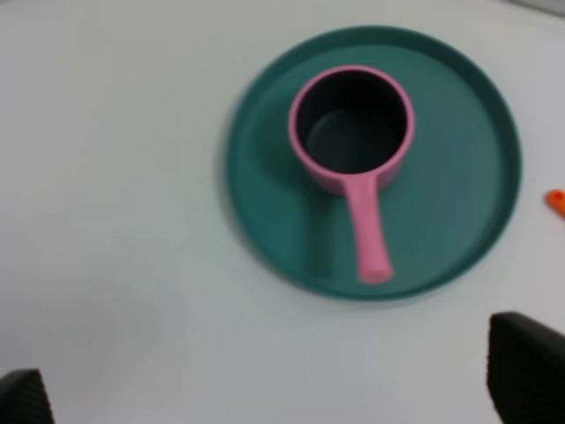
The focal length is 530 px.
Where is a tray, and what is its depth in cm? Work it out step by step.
Pixel: (459, 177)
Opposite edges: (226, 163), (520, 163)
Apparent span = 520 − 226 = 294 px
Real span ≈ 23.2 cm
Distance from the camera = focal length × real span / apparent span = 530 × 23.2 / 294 = 41.8 cm
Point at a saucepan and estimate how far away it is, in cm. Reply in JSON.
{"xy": [353, 132], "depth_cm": 44.5}
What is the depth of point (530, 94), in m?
0.433
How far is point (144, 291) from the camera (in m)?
0.447
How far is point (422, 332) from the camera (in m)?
0.399
